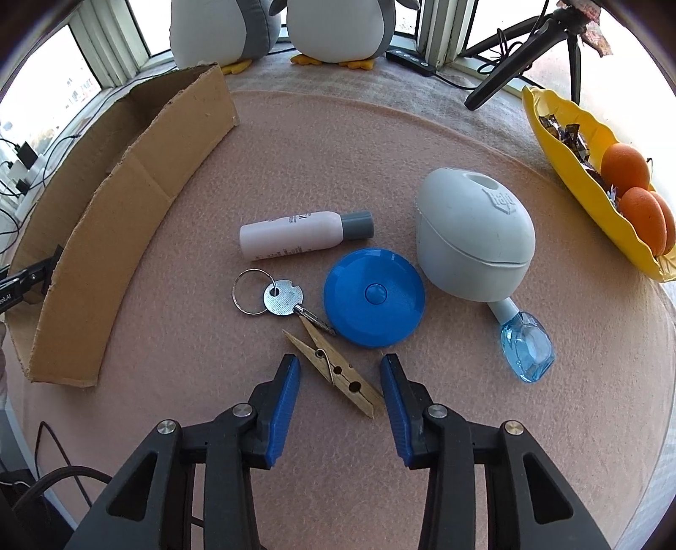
> Determine whether the white egg-shaped container located at [473, 231] is positioned farther from the camera than the spot at pixel [534, 317].
Nope.
> the depth at the box located at [127, 202], in cm?
11.2
> How far does the camera sit from the blue round tape measure located at [373, 296], in cm?
12.2
> Does the spot at pixel [252, 154] appear deeper in the image than the wooden clothespin located at [338, 372]?
Yep.
> How far is the box located at [127, 202] from the blue round tape measure located at [373, 296], in cm?
15.5
